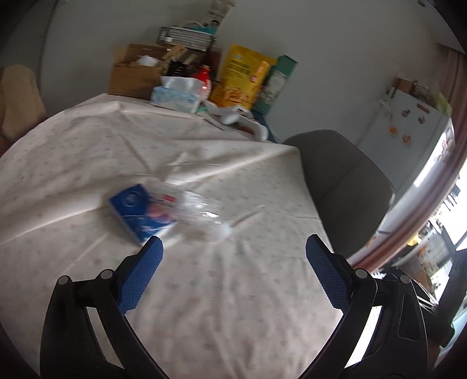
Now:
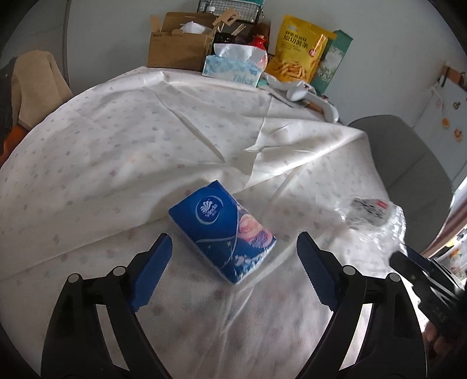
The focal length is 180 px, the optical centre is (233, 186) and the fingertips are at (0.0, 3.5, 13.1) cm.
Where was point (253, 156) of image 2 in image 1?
[172, 168]
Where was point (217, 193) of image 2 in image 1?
[139, 190]
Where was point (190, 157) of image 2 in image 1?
[127, 169]
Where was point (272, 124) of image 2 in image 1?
[194, 145]
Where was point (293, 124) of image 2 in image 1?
[214, 144]
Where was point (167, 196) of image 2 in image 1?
[109, 192]
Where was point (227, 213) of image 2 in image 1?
[142, 201]
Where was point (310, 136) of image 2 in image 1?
[228, 153]
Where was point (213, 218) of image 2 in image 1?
[134, 203]
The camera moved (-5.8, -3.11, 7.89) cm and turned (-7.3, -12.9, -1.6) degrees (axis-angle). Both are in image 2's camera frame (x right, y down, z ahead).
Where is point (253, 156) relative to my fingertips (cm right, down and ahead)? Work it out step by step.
Match in image 1: (172, 168)
Lens distortion: too large to triangulate
Depth ~ 21.3 cm
Right of the camera ~ 2.5 cm
Down from the camera ~ -3.7 cm
From the fingertips = (right, down, depth) - fingertips = (2.5, -3.7, 21.3) - (0.0, 3.5, 13.1) = (2.5, -7.2, 8.2) cm
Between the fingers? no
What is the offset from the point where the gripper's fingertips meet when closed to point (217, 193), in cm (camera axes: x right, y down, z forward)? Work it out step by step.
Match in image 1: (139, 190)
Lens distortion: too large to triangulate
Depth ~ 14.6 cm
Right of the camera = (x - centre x) * depth / focal length = (217 - 233) * 14.6 / 180 = -1.3 cm
Down from the camera = (y - centre y) * depth / focal length = (193 - 186) * 14.6 / 180 = 0.6 cm
From the fingertips = (right, down, depth) - fingertips = (-1.3, 0.6, 14.6) - (0.0, 3.5, 13.1) = (-1.3, -2.9, 1.5) cm
Between the fingers? no
